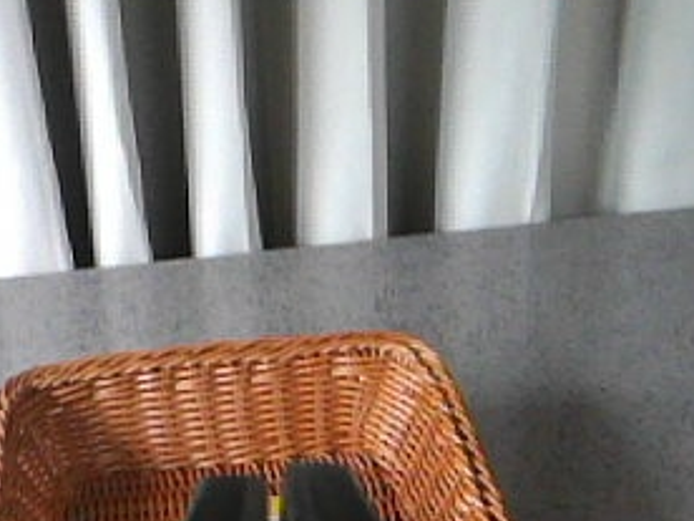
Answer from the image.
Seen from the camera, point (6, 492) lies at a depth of 23.3 in.
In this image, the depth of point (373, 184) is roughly 34.3 in.
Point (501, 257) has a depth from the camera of 34.6 in.
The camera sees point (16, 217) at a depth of 33.4 in.
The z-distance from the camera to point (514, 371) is 30.1 in.
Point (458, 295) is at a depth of 33.0 in.
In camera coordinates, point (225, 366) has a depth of 26.2 in.
